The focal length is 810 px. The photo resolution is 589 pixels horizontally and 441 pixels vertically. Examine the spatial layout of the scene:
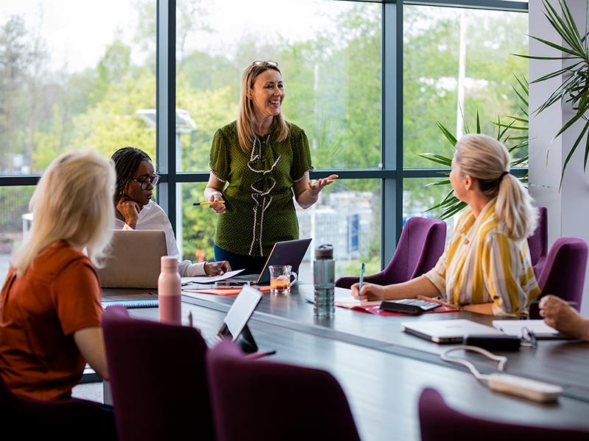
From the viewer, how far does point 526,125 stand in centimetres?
641

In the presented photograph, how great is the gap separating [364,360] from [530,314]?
1114 millimetres

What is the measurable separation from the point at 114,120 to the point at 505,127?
3.03m

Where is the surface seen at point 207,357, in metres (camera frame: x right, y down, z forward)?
(-0.16, 0.26, 1.54)

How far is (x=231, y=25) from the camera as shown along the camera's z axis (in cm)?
572

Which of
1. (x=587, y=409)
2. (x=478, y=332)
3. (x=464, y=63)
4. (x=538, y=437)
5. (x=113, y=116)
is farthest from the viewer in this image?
(x=464, y=63)

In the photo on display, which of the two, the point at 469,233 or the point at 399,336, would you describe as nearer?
the point at 399,336

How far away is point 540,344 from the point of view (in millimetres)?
2416

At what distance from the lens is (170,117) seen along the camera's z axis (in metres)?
5.37

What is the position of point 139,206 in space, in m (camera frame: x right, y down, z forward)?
(-0.74, -0.07, 3.88)

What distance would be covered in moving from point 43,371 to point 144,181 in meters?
1.65

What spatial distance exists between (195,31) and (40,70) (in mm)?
1078

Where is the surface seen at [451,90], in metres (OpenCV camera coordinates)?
(1.26, -1.04, 6.48)

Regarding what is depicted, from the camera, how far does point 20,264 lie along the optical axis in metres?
2.29

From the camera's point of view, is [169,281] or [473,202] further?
[473,202]

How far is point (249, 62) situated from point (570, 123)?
7.34 feet

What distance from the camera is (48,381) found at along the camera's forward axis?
230 centimetres

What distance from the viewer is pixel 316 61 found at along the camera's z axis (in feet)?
20.0

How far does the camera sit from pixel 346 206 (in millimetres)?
6238

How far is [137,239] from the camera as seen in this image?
3.48m

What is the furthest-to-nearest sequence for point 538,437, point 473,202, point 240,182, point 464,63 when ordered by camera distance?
point 464,63 → point 240,182 → point 473,202 → point 538,437

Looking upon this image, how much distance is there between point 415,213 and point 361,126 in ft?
2.68

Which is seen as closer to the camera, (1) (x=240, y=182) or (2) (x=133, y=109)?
(1) (x=240, y=182)
